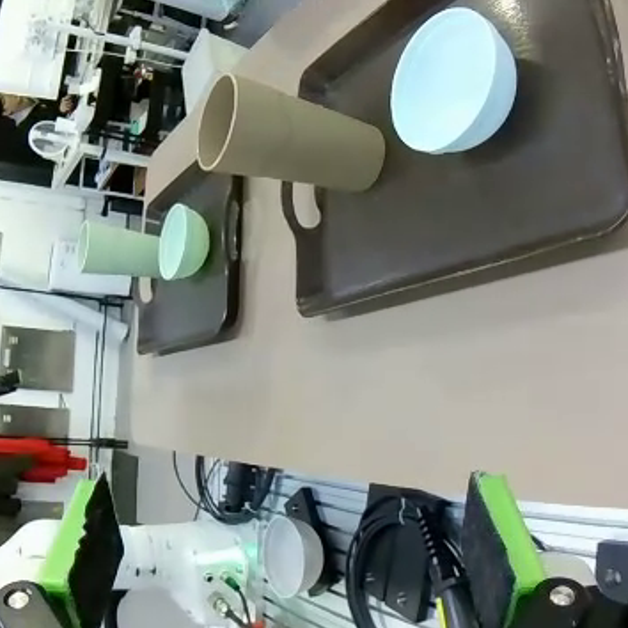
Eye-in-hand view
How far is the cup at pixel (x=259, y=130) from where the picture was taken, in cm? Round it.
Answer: 52
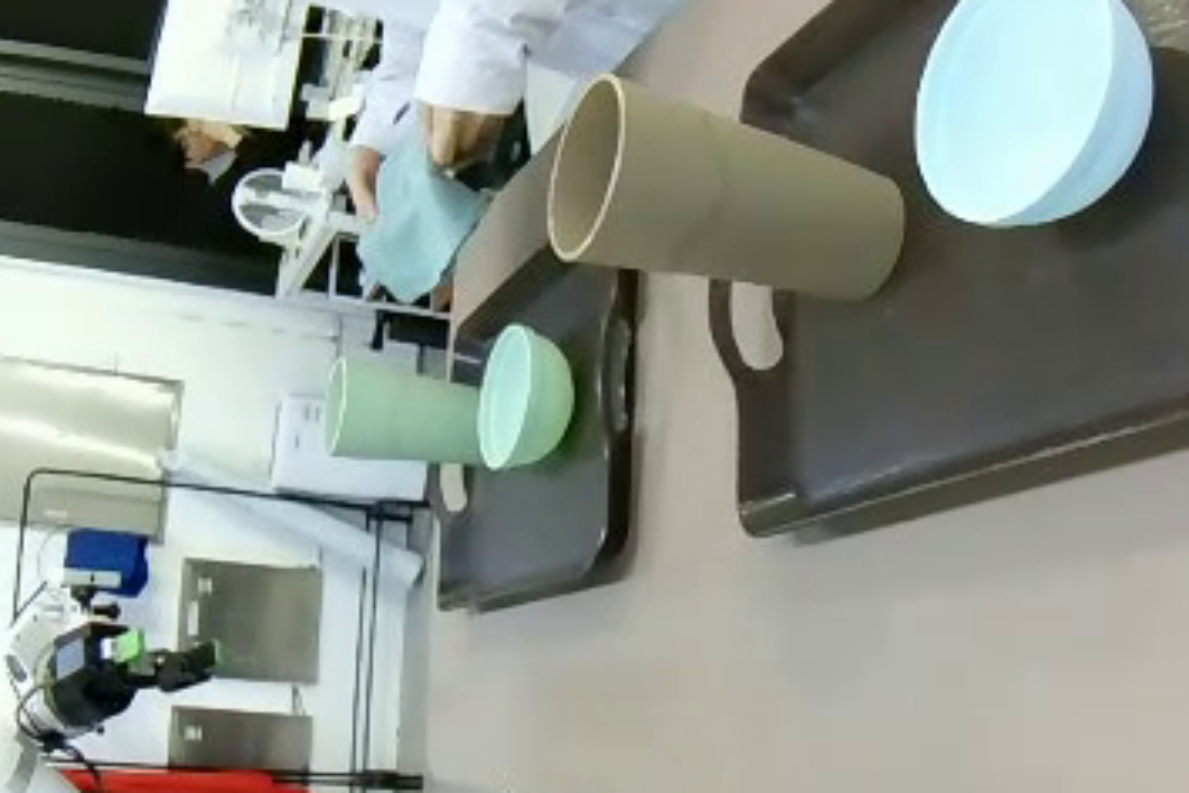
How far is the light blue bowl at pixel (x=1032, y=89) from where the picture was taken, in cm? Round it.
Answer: 44
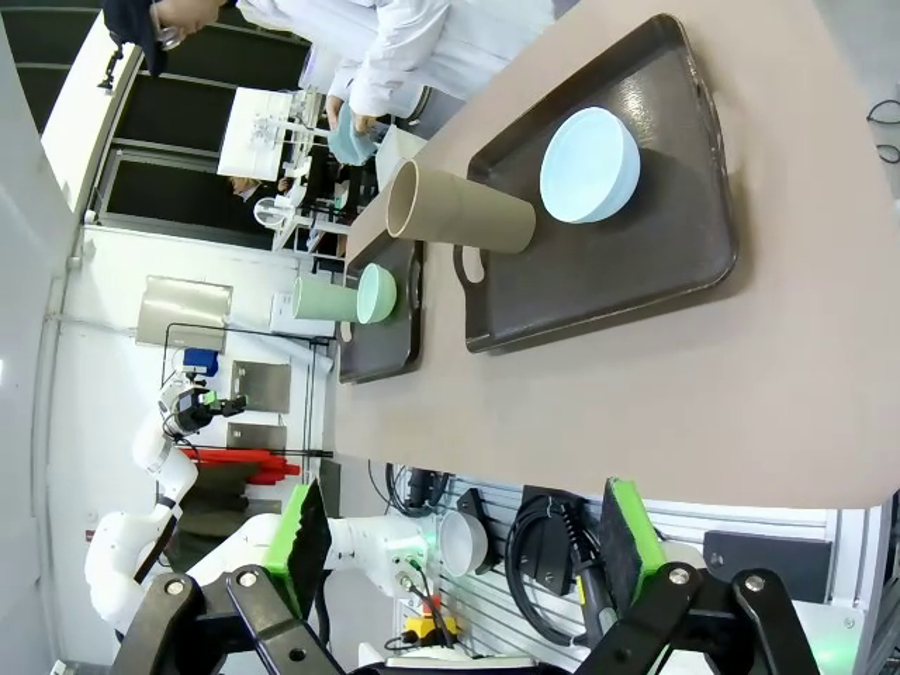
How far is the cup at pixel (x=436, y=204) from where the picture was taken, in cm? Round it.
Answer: 52
